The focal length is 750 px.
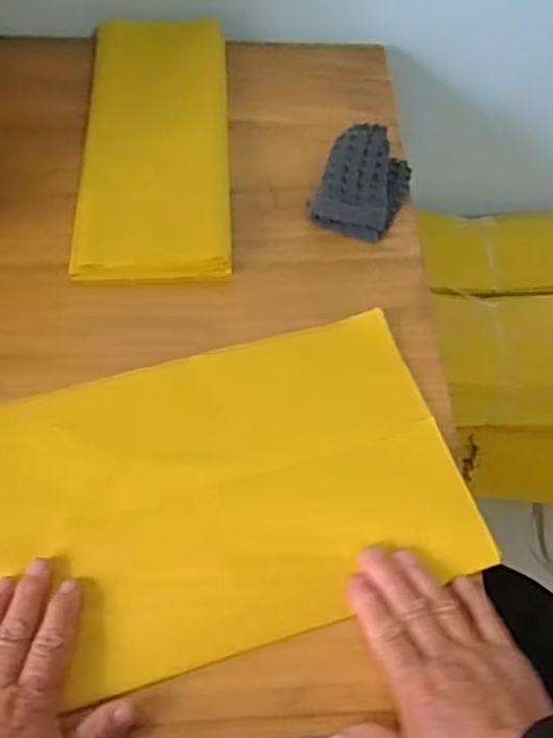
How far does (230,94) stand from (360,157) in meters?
0.17

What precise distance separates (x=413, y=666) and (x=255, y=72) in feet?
1.94

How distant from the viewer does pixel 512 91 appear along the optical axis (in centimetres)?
112.8

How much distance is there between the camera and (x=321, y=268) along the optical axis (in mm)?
601

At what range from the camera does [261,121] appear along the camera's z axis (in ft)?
2.33

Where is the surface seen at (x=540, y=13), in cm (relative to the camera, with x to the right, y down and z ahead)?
(37.4, -50.2, 106.4)

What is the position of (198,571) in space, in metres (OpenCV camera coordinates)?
(-0.047, 0.124, 0.457)

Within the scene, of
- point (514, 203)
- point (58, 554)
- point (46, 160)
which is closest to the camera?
point (58, 554)

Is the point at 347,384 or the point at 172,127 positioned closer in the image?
the point at 347,384

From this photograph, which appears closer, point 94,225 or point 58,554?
point 58,554

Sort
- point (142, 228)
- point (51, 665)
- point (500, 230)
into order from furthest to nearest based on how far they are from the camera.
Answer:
point (500, 230)
point (142, 228)
point (51, 665)

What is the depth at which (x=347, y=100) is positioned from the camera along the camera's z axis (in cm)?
73.5

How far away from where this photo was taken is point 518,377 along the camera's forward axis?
2.656ft

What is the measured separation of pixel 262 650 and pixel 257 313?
10.05 inches

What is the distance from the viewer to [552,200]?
116.6 centimetres

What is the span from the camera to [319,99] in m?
0.73

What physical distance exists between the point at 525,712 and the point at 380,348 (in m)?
0.26

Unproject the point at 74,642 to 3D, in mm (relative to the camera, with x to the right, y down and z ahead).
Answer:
(-113, 154, 421)

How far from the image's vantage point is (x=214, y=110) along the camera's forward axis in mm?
682

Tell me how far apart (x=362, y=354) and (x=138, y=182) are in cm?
23.7

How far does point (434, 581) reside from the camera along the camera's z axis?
0.44m

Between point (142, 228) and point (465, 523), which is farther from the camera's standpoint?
point (142, 228)

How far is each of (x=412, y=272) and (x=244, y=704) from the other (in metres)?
0.35
